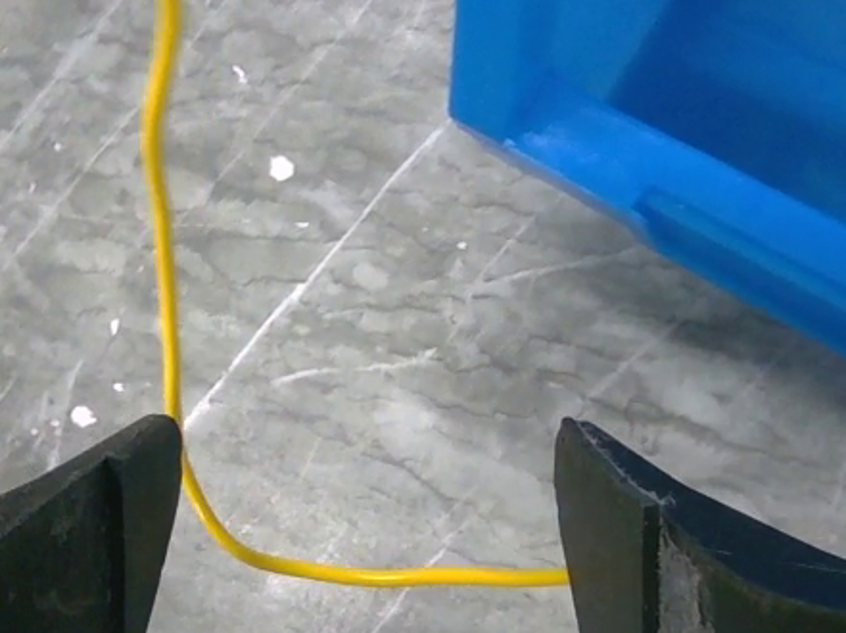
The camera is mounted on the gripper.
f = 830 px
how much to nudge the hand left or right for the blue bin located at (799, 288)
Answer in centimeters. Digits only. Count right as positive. 7.3
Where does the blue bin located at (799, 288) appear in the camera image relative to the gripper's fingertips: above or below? above
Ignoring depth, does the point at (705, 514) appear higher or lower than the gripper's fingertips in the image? lower
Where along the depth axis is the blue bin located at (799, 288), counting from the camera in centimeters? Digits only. 13.9
